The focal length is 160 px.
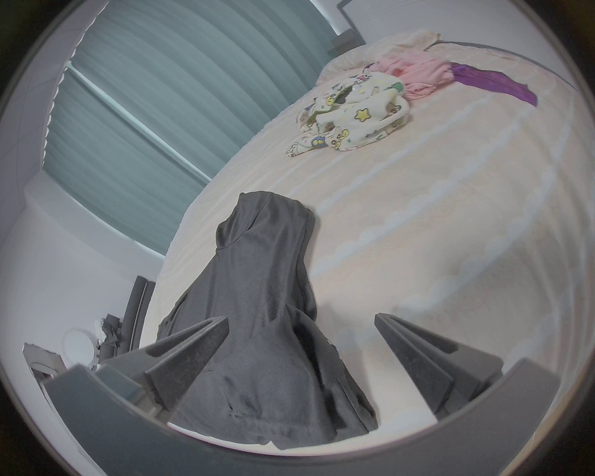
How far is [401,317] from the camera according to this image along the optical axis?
10.2 centimetres

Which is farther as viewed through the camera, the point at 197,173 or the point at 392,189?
the point at 197,173

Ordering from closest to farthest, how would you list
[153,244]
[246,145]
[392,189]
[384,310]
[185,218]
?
1. [384,310]
2. [392,189]
3. [246,145]
4. [185,218]
5. [153,244]

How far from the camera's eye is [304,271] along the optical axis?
17.7 centimetres

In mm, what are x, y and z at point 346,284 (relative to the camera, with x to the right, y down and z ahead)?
(47, 44, 143)

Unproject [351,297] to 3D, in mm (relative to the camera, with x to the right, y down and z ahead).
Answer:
(49, 53, 134)

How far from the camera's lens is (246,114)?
114.5cm

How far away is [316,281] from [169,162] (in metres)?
1.855

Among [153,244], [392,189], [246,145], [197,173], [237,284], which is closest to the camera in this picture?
[392,189]

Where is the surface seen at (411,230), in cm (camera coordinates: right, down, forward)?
(10.4, -0.7, 12.7)

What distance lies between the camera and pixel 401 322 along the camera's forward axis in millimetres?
72

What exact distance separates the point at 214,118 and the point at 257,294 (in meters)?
1.574

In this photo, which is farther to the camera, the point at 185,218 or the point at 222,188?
the point at 185,218

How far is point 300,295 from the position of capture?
0.161 m

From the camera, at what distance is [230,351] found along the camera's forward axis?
0.583 ft

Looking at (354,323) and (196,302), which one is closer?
(354,323)

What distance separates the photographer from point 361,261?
14.5 centimetres

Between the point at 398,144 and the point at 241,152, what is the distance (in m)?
1.007

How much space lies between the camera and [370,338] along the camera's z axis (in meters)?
0.107

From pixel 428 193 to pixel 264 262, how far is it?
0.704 feet

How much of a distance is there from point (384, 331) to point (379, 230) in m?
0.098

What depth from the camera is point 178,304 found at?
35.4cm

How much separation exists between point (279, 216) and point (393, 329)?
0.211 metres
